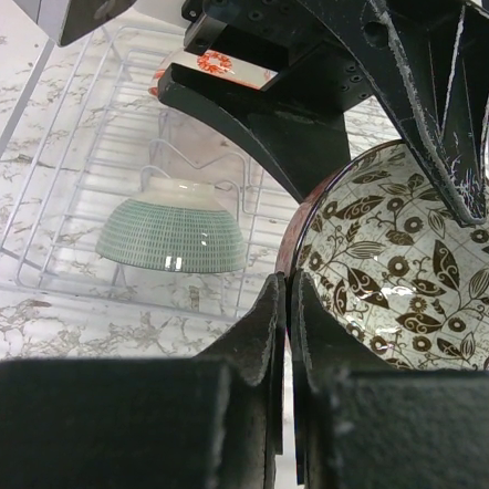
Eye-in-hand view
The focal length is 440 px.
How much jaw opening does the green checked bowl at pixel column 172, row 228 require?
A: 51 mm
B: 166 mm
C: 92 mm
C
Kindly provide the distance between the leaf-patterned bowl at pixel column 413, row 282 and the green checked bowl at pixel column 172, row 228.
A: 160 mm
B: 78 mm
A
